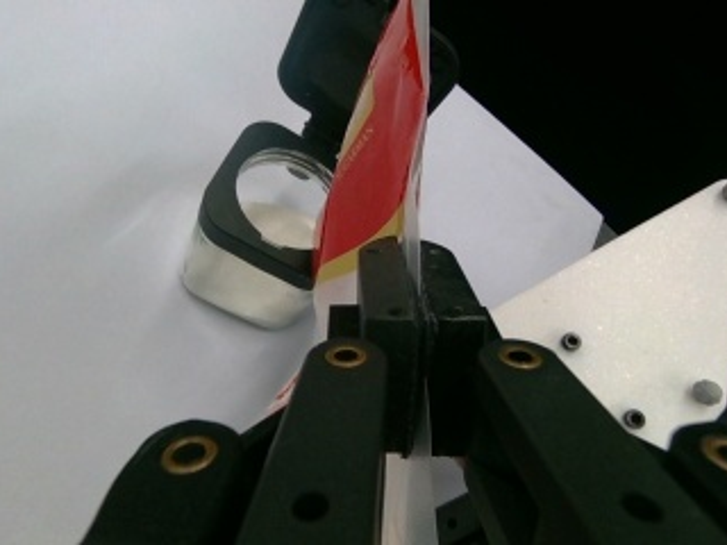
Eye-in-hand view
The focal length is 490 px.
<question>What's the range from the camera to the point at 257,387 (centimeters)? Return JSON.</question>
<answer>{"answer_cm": 27.3}</answer>
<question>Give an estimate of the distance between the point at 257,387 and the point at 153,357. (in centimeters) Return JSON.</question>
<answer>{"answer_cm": 5.8}</answer>
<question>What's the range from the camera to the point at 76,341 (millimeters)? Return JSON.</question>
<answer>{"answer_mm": 241}</answer>
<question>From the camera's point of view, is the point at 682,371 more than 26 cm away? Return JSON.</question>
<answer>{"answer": false}</answer>
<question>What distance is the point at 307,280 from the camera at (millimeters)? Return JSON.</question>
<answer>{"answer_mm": 224}</answer>
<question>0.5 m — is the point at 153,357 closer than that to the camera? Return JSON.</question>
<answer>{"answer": true}</answer>
